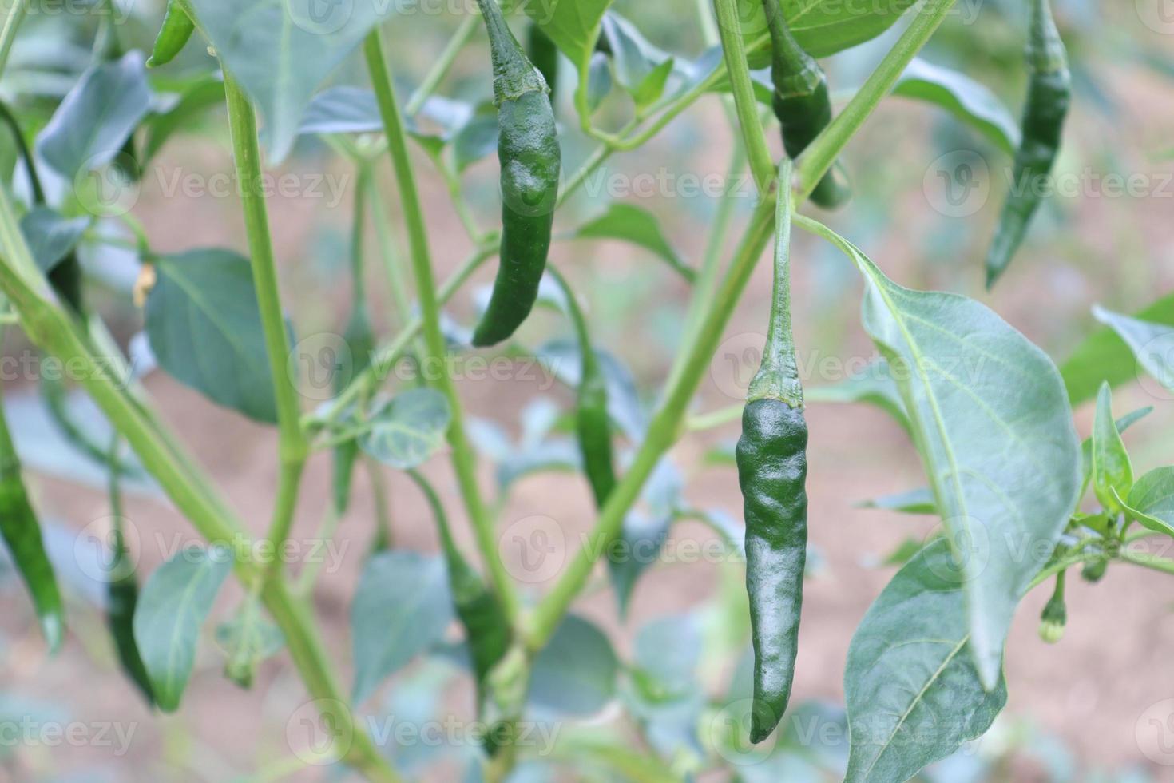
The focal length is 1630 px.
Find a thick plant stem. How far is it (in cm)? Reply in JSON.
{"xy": [434, 324], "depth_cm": 38.4}
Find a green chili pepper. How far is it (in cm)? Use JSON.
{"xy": [774, 494], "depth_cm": 28.9}
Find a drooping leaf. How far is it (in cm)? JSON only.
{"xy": [978, 439], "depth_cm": 26.8}
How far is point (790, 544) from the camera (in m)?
0.290
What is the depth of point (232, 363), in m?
0.403
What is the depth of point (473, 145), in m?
0.398
